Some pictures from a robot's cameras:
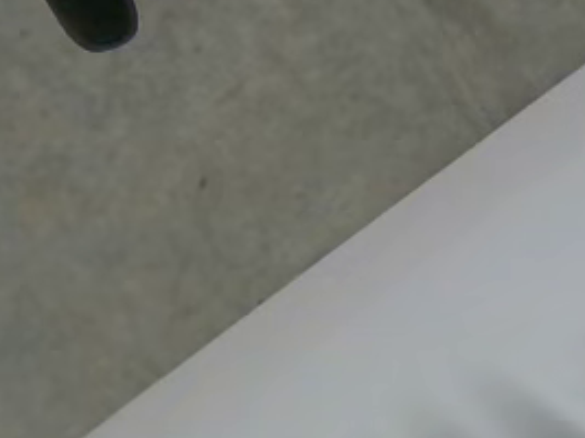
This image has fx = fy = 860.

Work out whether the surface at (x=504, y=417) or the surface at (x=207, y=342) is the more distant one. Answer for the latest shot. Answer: Probably the surface at (x=207, y=342).
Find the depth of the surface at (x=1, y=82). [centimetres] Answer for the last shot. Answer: About 63.4 cm from the camera.
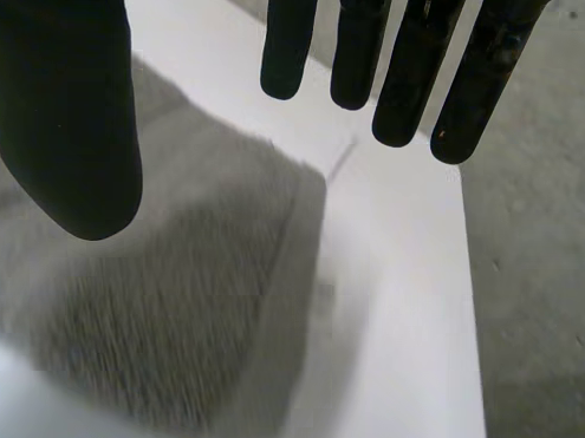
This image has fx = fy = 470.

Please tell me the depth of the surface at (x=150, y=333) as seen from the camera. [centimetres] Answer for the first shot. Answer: Approximately 67.1 cm.
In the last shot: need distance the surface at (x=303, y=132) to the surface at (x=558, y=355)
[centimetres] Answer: About 57.9 cm, straight-line.
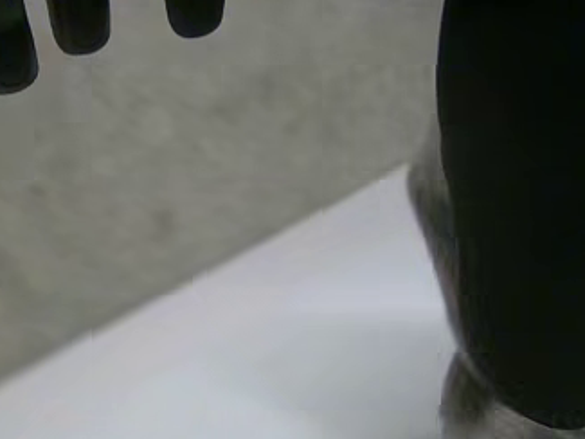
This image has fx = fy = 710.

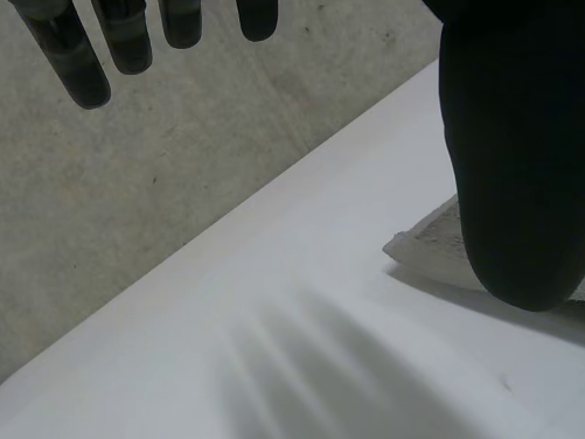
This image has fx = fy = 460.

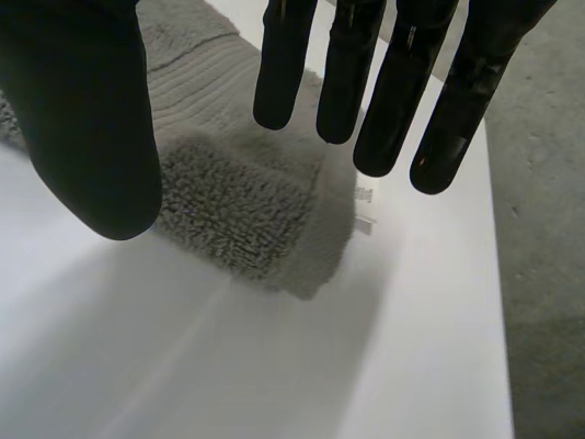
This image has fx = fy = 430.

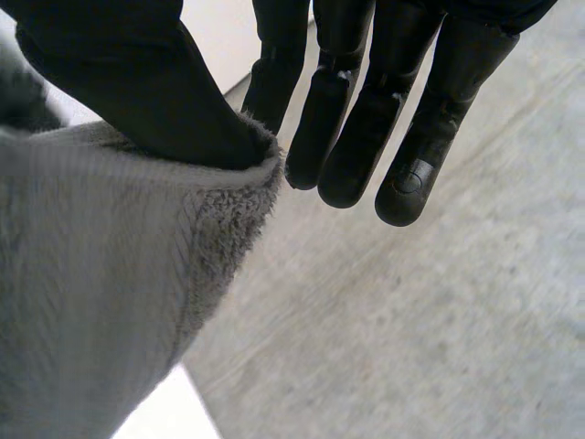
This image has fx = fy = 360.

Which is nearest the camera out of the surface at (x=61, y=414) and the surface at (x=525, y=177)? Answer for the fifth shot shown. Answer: That would be the surface at (x=61, y=414).
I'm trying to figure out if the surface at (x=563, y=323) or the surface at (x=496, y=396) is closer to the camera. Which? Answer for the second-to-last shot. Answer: Looks like the surface at (x=496, y=396).
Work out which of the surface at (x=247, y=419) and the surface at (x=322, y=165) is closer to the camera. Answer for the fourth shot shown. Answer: The surface at (x=247, y=419).
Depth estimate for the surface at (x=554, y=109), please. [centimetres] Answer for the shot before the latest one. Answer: Estimated at 58.0 cm.
